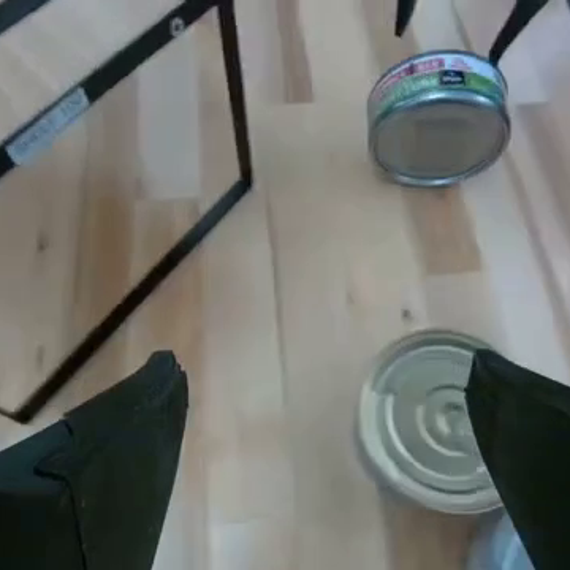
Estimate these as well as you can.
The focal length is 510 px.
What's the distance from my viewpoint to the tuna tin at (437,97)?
28 centimeters
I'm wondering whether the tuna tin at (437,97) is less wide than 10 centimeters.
yes
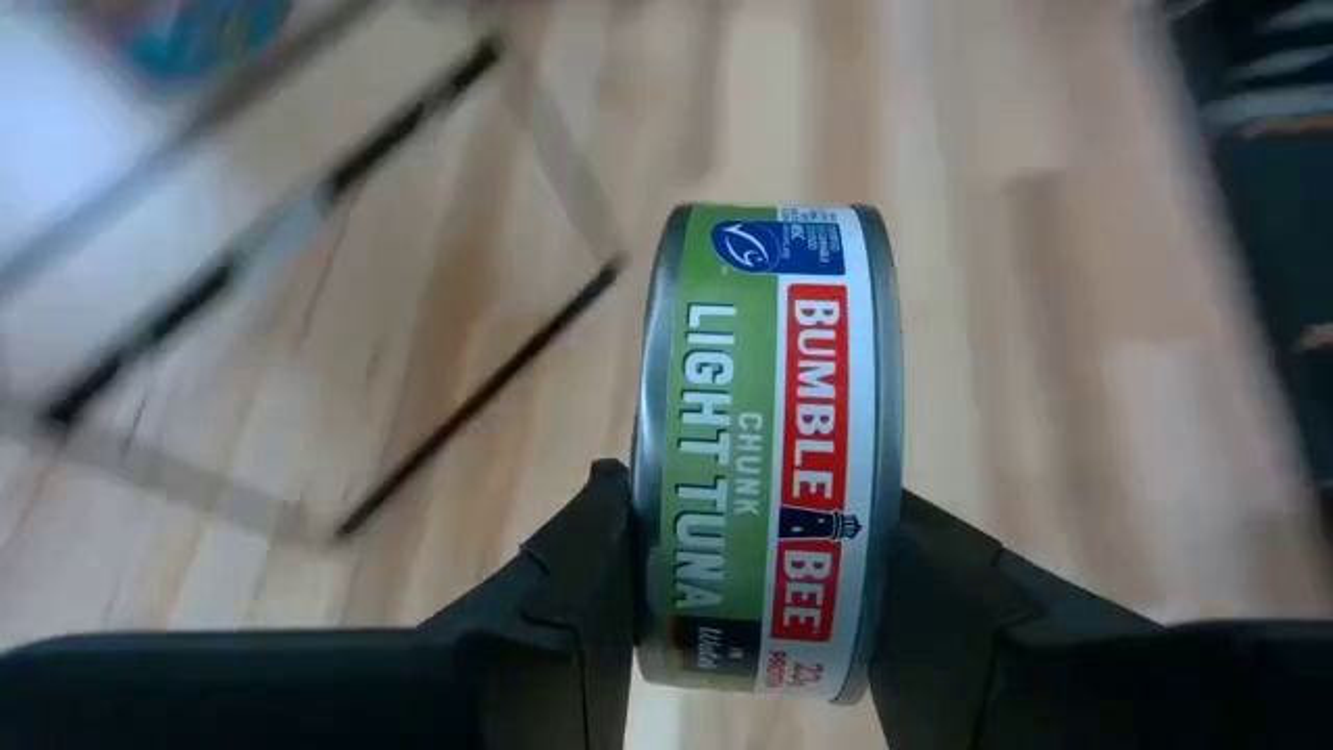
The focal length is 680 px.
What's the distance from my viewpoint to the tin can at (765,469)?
8 centimeters
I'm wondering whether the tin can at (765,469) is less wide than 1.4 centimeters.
no
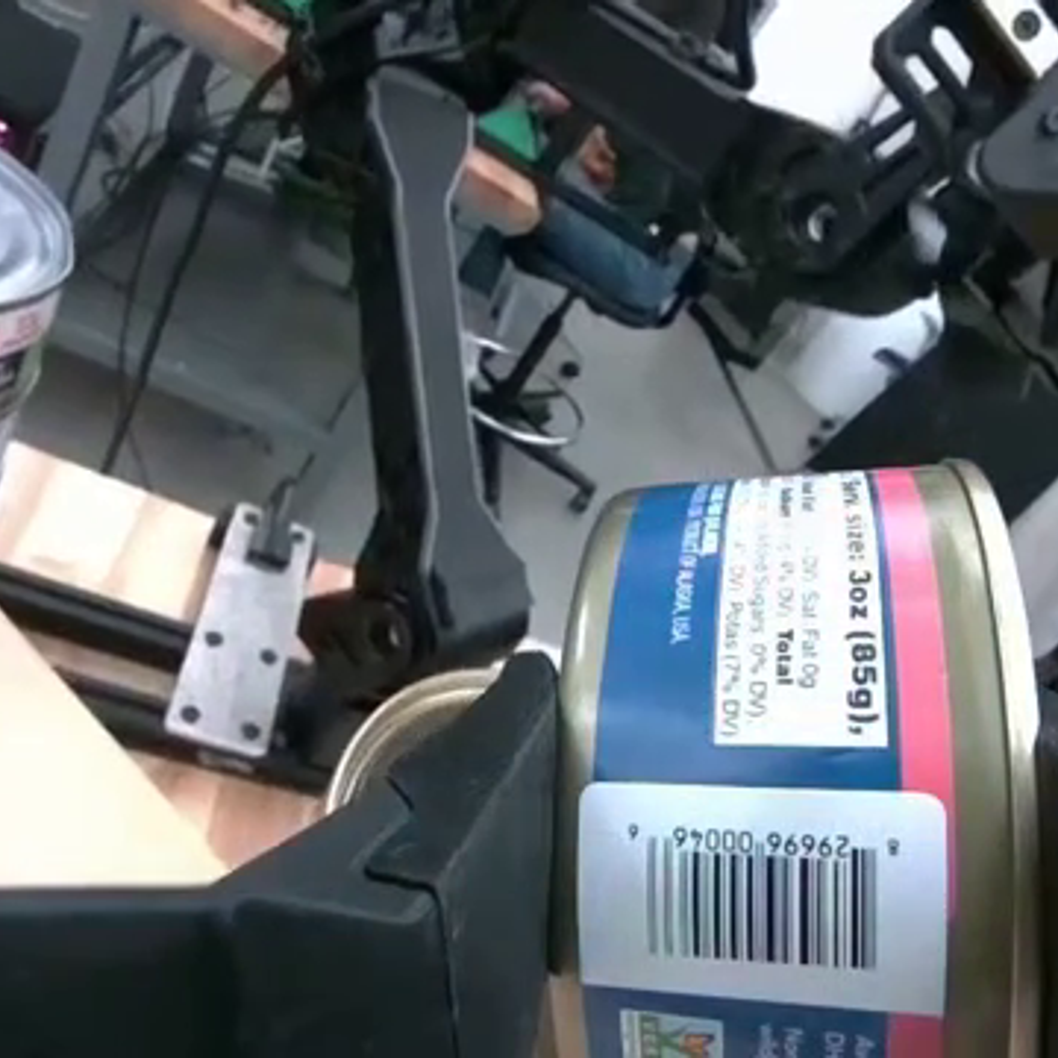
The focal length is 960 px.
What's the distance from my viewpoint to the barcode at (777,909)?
8 centimeters
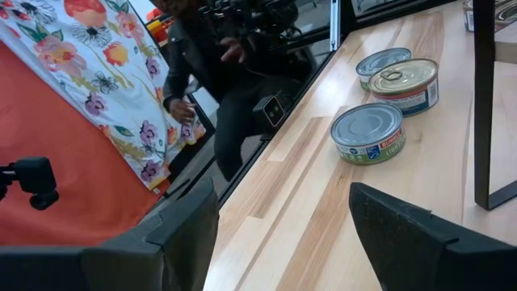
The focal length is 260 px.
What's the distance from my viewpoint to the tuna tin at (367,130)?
30 centimeters
